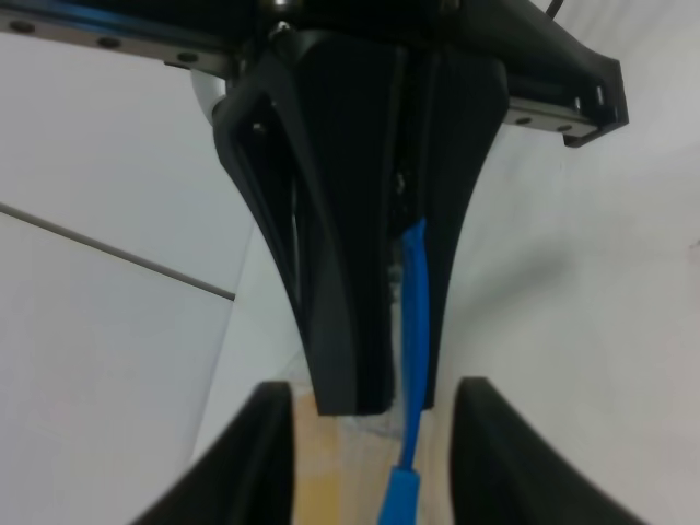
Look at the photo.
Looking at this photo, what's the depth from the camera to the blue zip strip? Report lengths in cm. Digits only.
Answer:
12.0
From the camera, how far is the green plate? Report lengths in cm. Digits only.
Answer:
can't see any green plate
